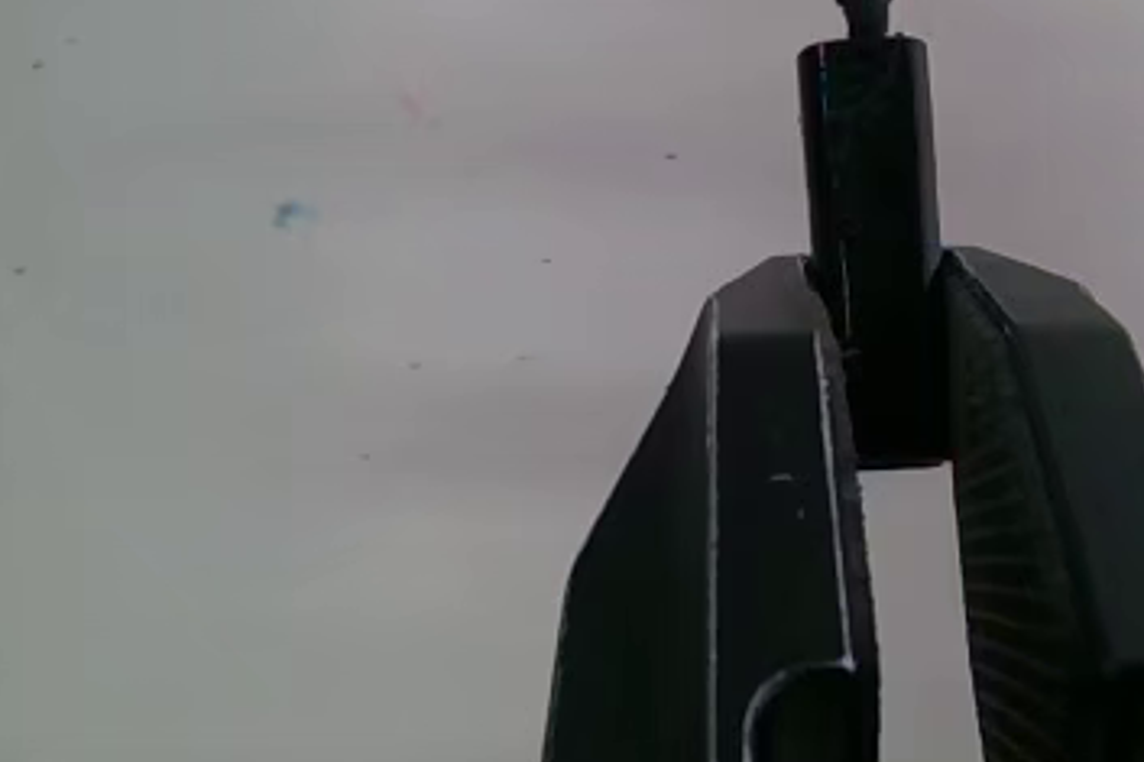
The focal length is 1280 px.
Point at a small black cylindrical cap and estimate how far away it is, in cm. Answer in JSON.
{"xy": [876, 241], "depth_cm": 10.1}
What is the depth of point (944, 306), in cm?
9.6
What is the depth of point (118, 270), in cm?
16.0
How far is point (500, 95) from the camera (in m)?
0.185
